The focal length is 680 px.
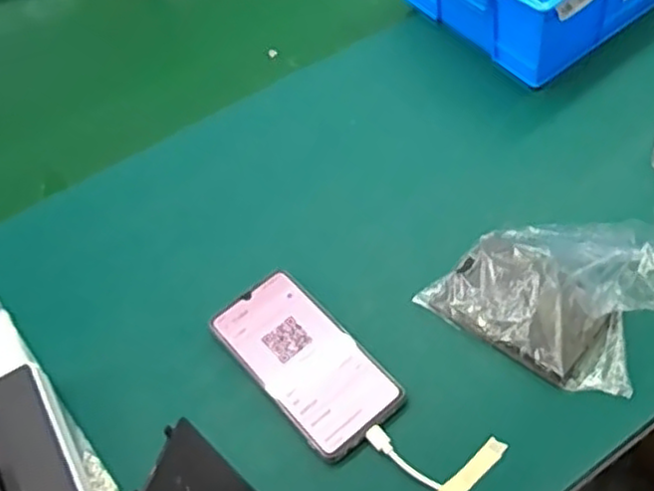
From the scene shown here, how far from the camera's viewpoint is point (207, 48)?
0.74m

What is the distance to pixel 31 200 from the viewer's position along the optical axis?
2.134 feet

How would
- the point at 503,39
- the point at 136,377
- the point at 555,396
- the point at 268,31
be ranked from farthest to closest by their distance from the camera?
1. the point at 268,31
2. the point at 503,39
3. the point at 136,377
4. the point at 555,396

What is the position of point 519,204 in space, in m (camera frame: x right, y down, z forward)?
(0.158, -0.033, 0.548)

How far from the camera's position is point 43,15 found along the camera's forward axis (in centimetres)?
83.8

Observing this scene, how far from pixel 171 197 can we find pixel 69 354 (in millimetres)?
156

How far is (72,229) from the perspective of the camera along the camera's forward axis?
614mm

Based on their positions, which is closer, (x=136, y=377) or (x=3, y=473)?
(x=3, y=473)

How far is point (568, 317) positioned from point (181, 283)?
30.5cm

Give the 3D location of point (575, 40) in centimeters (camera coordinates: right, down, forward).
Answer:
(22.5, -18.4, 60.7)

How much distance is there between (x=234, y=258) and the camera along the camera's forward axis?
57.3 centimetres

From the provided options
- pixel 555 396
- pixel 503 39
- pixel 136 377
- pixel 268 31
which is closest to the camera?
pixel 555 396

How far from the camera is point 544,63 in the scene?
598 mm

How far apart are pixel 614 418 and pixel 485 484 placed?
9.9cm

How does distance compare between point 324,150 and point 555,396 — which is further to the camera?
point 324,150

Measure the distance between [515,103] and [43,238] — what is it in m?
0.42

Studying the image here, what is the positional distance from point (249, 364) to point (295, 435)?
63mm

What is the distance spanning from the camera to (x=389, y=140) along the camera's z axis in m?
0.61

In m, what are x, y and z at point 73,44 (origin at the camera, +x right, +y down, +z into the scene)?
(-0.257, -0.205, 0.792)

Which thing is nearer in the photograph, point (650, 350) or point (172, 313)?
point (650, 350)

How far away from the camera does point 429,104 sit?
628mm

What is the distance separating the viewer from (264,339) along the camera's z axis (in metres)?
0.51

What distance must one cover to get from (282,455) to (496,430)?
0.483ft
